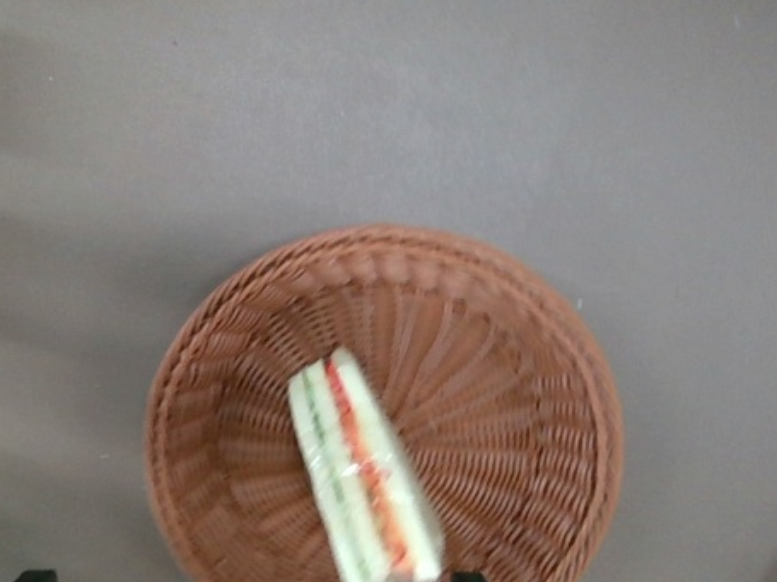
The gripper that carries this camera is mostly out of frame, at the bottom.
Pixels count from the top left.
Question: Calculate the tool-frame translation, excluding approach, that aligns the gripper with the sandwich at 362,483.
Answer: 4.3 cm to the right and 4.6 cm down

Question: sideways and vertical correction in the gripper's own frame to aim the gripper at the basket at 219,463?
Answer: 4.8 cm to the left and 6.2 cm down

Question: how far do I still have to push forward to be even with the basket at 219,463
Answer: about 28.9 cm

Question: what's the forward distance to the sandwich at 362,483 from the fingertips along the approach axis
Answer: about 20.2 cm

